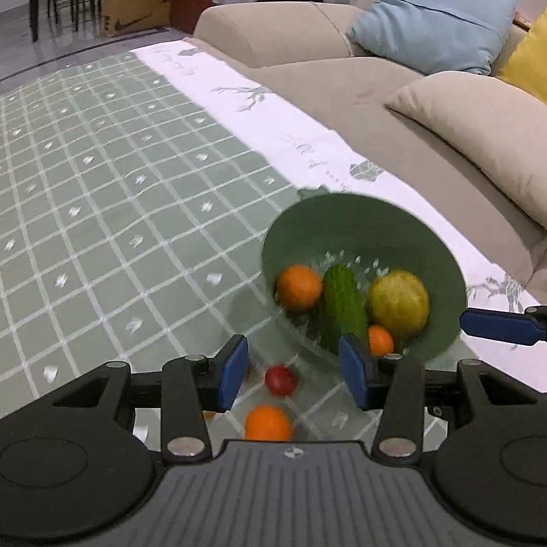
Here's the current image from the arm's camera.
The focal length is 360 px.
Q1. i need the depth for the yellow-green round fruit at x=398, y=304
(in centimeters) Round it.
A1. approx. 32 centimeters

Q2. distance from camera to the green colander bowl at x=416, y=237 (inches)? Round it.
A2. approx. 15 inches

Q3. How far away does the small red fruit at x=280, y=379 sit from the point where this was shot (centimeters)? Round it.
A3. approx. 29 centimeters

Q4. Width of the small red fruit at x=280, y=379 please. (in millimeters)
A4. approx. 30 millimeters

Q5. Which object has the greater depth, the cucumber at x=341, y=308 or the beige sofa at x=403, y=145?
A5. the beige sofa

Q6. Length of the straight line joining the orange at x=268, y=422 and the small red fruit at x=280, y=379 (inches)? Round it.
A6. approx. 2 inches

